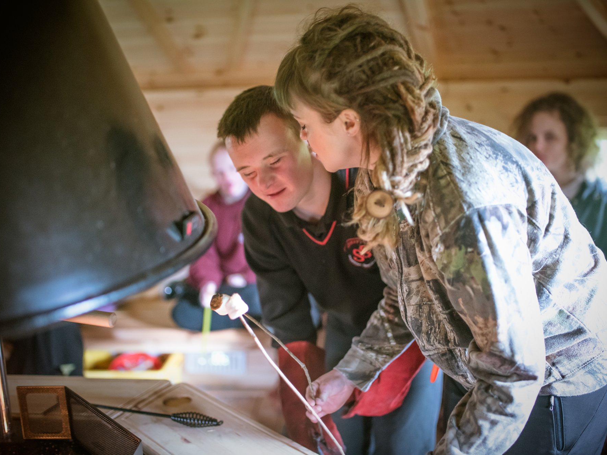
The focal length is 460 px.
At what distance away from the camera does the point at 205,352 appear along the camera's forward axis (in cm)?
260

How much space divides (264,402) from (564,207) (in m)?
2.02

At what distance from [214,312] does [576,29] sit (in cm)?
248

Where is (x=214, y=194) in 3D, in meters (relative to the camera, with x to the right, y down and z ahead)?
(-0.56, -0.21, 2.90)

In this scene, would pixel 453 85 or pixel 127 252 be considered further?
pixel 453 85

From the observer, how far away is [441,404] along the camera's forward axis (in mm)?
1251

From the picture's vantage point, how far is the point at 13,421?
106 centimetres

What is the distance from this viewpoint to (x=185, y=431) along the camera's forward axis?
3.36 ft

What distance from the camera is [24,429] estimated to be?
96cm

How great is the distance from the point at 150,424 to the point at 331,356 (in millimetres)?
568

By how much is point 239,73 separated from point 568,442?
2840 millimetres

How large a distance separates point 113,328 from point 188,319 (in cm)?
45

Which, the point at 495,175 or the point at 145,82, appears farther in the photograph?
the point at 145,82

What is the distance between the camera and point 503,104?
2.84 m

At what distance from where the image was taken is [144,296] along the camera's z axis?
3.23 meters

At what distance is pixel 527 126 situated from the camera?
2.23 metres

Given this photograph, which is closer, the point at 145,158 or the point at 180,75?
the point at 145,158

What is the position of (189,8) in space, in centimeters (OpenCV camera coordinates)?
(-65, -126, 264)

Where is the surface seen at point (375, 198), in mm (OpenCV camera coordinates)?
(98, -39, 620)

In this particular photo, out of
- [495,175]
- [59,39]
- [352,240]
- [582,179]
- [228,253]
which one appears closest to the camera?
[59,39]

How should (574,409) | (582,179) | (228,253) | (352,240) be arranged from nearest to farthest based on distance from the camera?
(574,409) → (352,240) → (582,179) → (228,253)

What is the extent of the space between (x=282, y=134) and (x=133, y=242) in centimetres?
69

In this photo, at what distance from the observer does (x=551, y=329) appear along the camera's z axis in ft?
2.63
